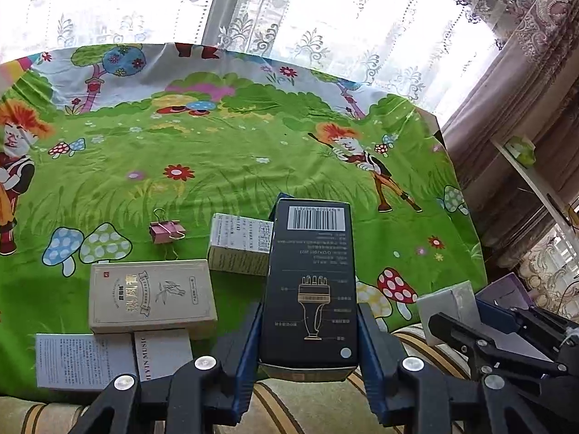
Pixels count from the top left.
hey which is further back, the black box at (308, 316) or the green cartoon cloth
The green cartoon cloth.
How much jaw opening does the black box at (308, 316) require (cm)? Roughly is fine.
4 cm.
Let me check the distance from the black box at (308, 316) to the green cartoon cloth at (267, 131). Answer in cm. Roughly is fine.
43 cm.
